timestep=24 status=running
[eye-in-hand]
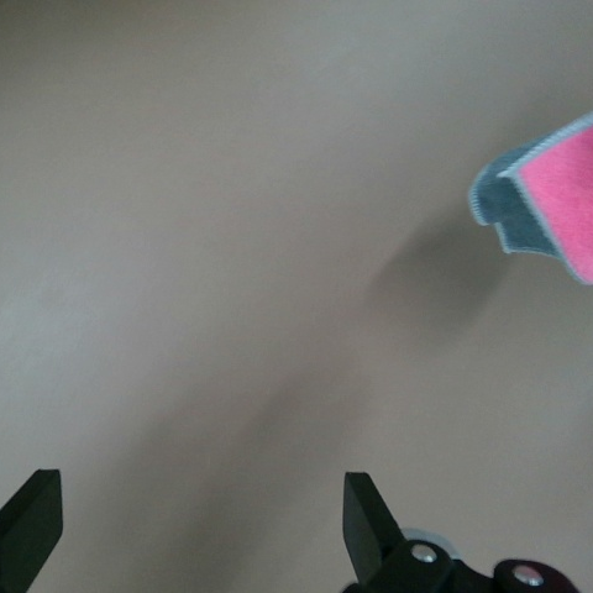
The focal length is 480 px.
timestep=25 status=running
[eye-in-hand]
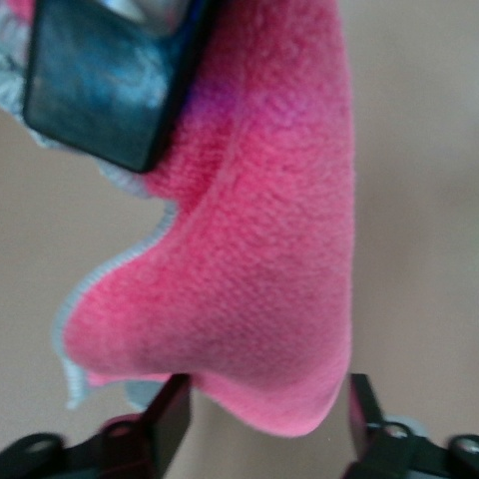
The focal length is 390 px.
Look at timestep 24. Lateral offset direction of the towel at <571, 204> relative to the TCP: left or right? right
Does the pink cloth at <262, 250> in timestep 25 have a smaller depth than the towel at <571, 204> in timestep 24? yes
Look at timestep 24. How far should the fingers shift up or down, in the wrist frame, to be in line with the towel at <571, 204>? up 11.0 cm
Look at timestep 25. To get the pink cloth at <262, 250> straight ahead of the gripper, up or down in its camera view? up
